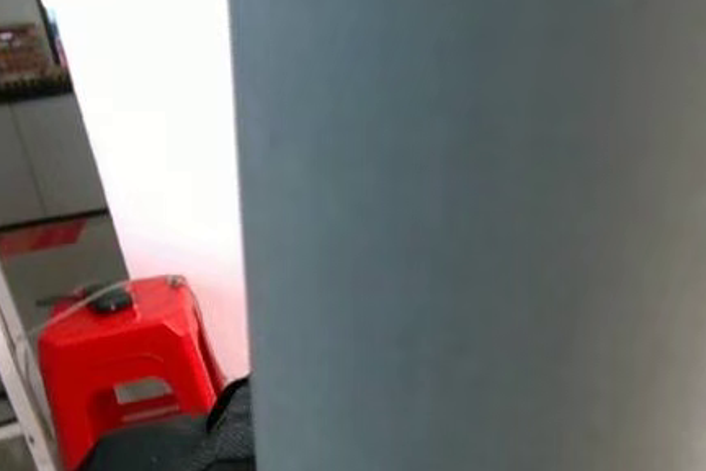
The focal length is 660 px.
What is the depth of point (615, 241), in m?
0.04
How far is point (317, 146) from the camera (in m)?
0.05
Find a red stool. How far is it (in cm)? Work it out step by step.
Pixel: (77, 349)
Edge pixels: (50, 399), (204, 331)
Span in pixels = √((204 - 50)² + (399 - 331)²) = 168 px
Actual span ≈ 25.8 cm
Depth = focal length × actual span / span in pixels = 660 × 25.8 / 168 = 101.4 cm
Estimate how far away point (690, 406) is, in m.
0.05
